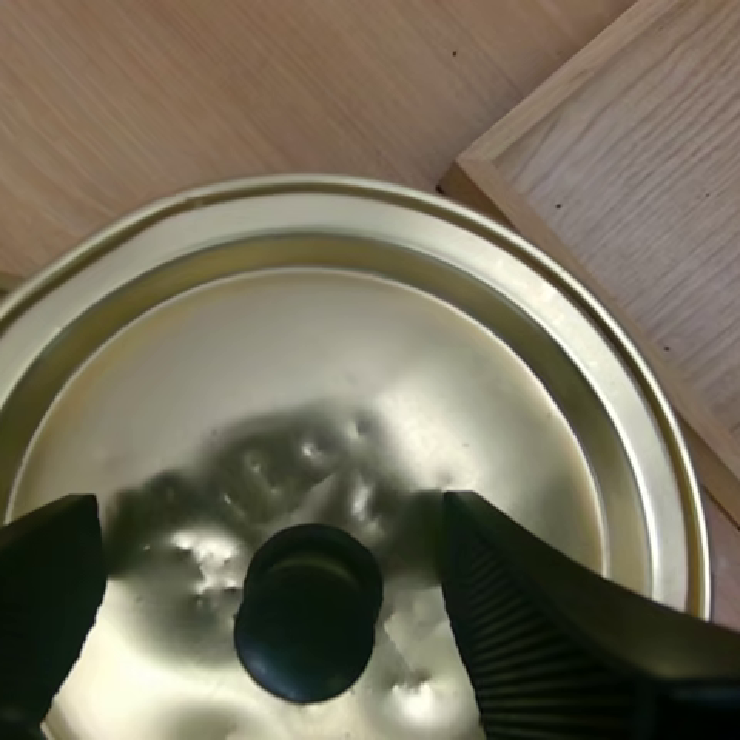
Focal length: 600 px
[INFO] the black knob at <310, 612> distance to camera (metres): 0.098
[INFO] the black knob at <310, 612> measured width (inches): 0.9
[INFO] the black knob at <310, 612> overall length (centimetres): 3.3
